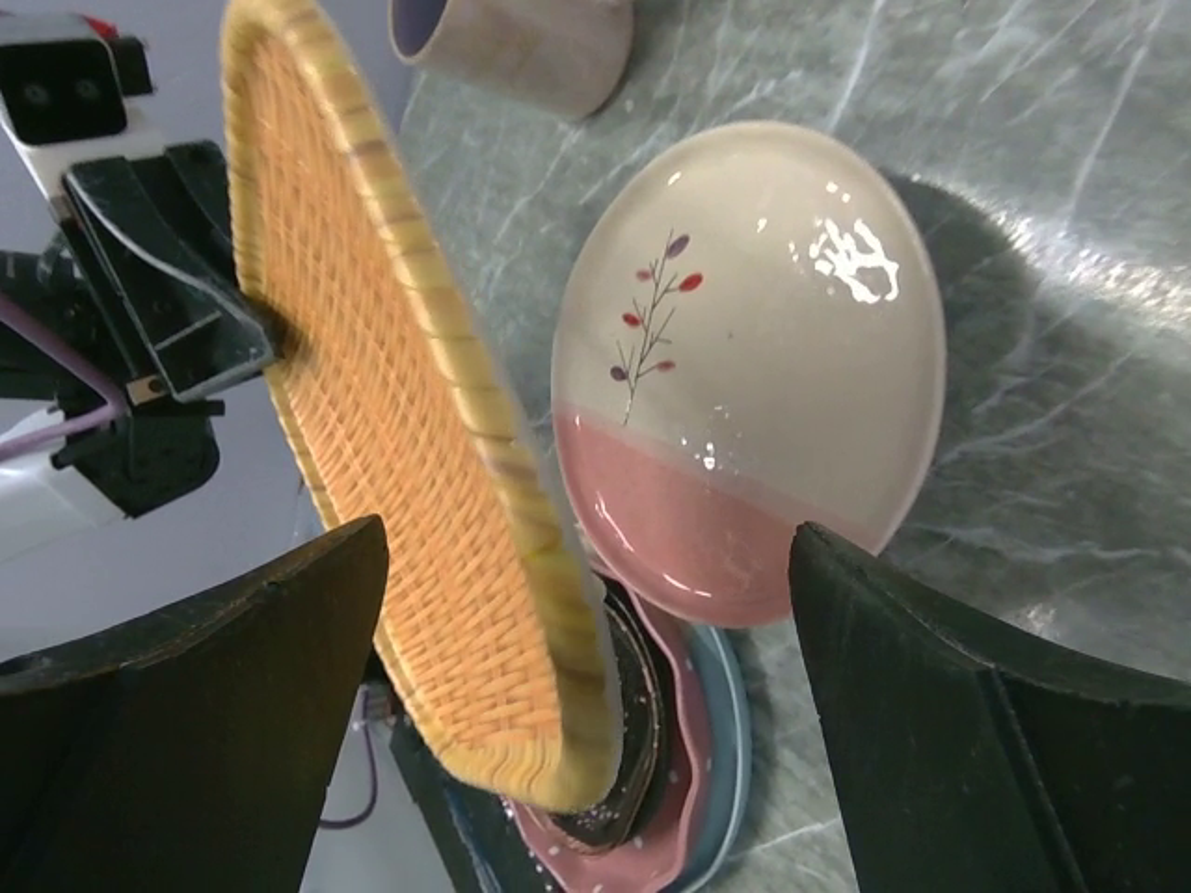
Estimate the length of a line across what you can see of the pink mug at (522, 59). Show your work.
Real span ≈ 12.6 cm
Edges: (402, 59), (626, 59)
Span in the image = 626 - 402 = 224 px
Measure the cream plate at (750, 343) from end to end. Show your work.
Real span ≈ 20.3 cm
Edges: (749, 123), (749, 624)
Span in the image = 624 - 123 = 501 px
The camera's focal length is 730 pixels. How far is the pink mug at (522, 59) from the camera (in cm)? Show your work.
Distance from the camera = focal length · real span / span in the image = 730 · 12.6 / 224 = 41.1 cm
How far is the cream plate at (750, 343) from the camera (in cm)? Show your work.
Distance from the camera = focal length · real span / span in the image = 730 · 20.3 / 501 = 29.6 cm
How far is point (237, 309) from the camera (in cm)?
26.2
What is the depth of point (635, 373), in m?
0.353
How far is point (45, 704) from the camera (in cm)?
6.1
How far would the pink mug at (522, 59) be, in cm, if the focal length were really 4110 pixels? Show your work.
Distance from the camera = focal length · real span / span in the image = 4110 · 12.6 / 224 = 231.2 cm
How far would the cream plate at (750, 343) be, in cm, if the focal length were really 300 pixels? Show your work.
Distance from the camera = focal length · real span / span in the image = 300 · 20.3 / 501 = 12.2 cm
